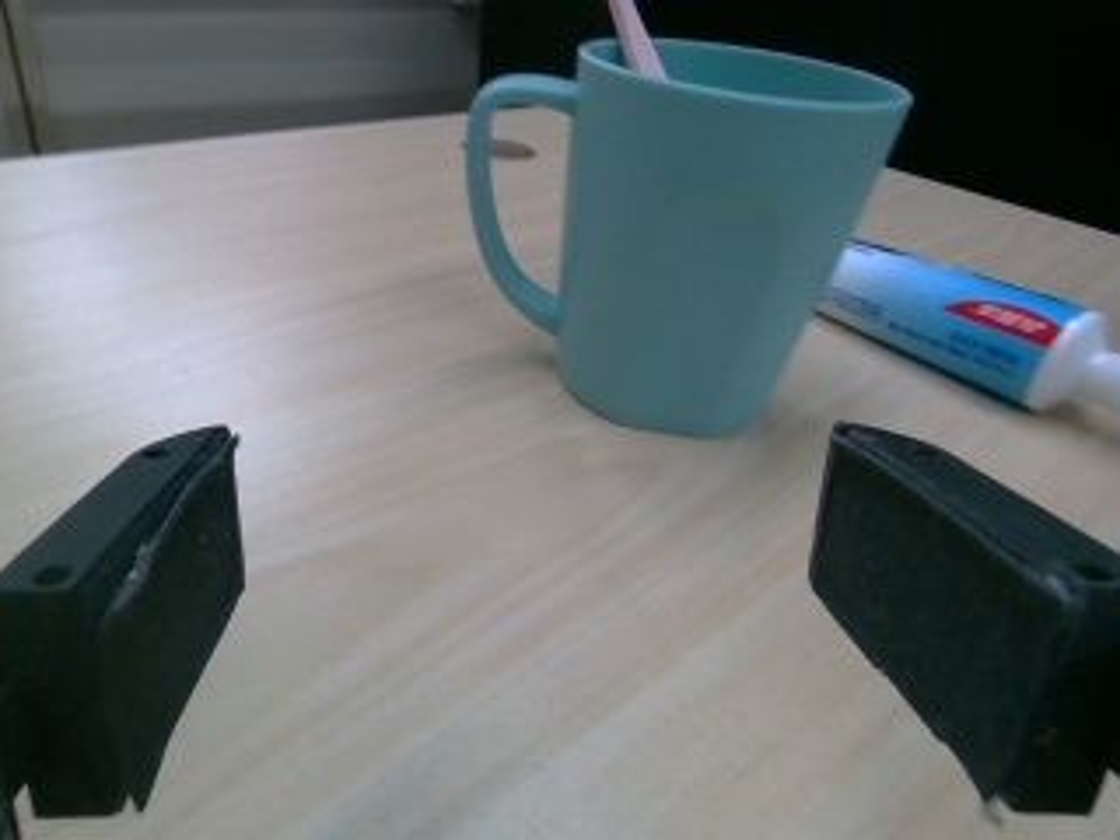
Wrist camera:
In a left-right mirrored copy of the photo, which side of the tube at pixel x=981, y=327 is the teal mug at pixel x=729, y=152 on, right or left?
right
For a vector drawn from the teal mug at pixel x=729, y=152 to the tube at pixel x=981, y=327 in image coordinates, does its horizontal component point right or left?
right
